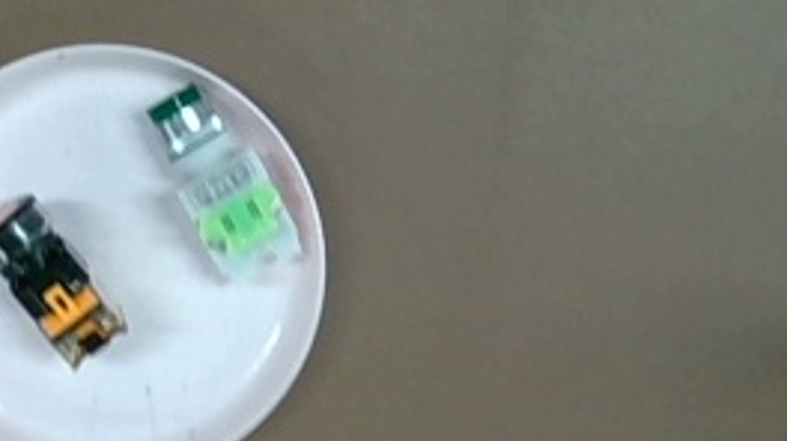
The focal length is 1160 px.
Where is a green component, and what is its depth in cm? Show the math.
Pixel: (239, 221)
Edges: (207, 242), (283, 200)
Apparent size = sqrt((283 - 207)^2 + (242 - 200)^2) = 87 px
Physical size: about 3.5 cm
Distance = focal length * physical size / apparent size = 1160 * 3.5 / 87 = 46.7 cm
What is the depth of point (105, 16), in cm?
48.2
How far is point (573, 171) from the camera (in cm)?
51.1
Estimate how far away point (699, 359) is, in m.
0.532
